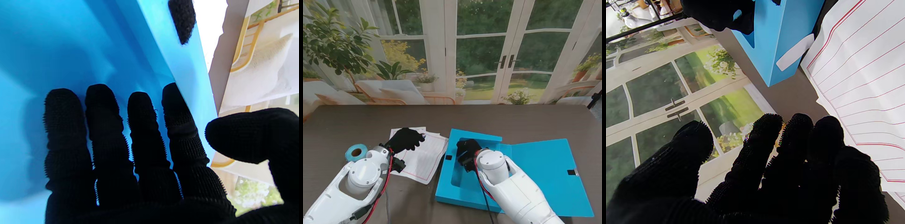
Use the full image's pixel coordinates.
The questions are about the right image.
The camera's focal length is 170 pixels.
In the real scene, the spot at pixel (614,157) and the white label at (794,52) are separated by 52.0 cm, point to point.
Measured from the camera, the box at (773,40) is 21.9 cm away.
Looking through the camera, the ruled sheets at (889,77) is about 16.3 cm away.
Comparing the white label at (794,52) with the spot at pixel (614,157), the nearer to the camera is the white label at (794,52).
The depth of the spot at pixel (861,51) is 17.5 cm.
